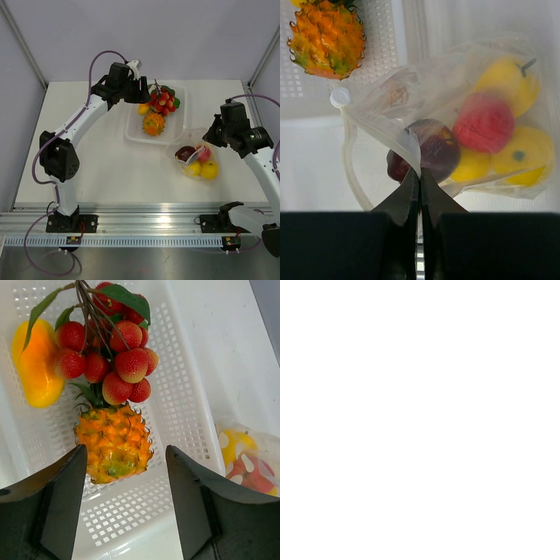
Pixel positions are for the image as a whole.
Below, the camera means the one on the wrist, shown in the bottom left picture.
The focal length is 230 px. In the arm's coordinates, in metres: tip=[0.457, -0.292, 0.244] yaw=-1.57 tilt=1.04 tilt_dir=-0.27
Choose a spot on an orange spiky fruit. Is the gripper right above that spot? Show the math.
Orange spiky fruit: at (114, 442)
Spot straight below the gripper: (69, 448)
Error right in the image ≈ 0.037 m
Error up in the image ≈ 0.008 m
Image right, in the arm's axes = (cos(yaw), sin(yaw)) = (cos(-1.57), sin(-1.57)) = (0.001, -1.000)
Image up, in the arm's axes = (-sin(yaw), cos(yaw)) = (1.000, 0.001)
Move = error right × image right + error up × image up = 0.037 × (0.001, -1.000) + 0.008 × (1.000, 0.001) = (0.008, -0.037) m
Goal = tip + move = (0.457, -0.292) + (0.008, -0.037) = (0.465, -0.329) m
Length of the move = √(0.008² + (-0.037)²) = 0.038 m
Lined up (within 0.02 m)? 0.038 ≥ 0.02, so no
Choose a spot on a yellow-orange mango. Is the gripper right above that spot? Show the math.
Yellow-orange mango: at (37, 364)
Spot straight below the gripper: (69, 448)
Error right in the image ≈ -0.054 m
Error up in the image ≈ 0.105 m
Image right, in the arm's axes = (cos(yaw), sin(yaw)) = (cos(-1.57), sin(-1.57)) = (0.001, -1.000)
Image up, in the arm's axes = (-sin(yaw), cos(yaw)) = (1.000, 0.001)
Move = error right × image right + error up × image up = -0.054 × (0.001, -1.000) + 0.105 × (1.000, 0.001) = (0.105, 0.054) m
Goal = tip + move = (0.457, -0.292) + (0.105, 0.054) = (0.562, -0.238) m
Length of the move = √(0.105² + 0.054²) = 0.118 m
Lined up (within 0.02 m)? 0.118 ≥ 0.02, so no
